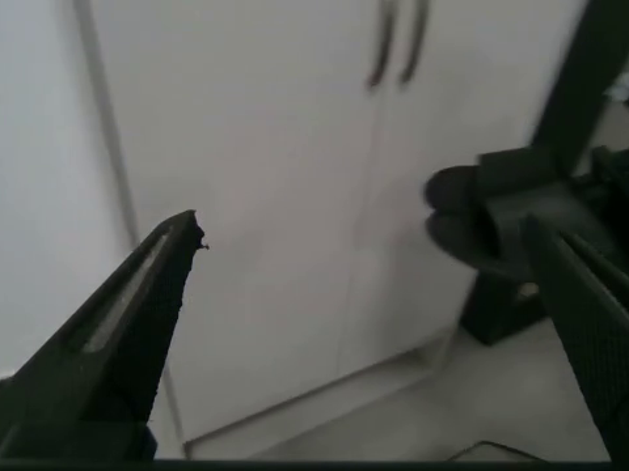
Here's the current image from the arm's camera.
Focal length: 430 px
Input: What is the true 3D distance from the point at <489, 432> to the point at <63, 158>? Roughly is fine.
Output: ~74 cm.
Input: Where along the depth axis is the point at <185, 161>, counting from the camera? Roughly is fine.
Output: ~30 cm.
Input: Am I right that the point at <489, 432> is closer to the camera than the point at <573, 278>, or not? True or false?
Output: False.
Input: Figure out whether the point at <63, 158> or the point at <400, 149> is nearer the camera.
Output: The point at <400, 149>.
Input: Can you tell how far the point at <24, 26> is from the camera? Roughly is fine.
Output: ~41 cm.
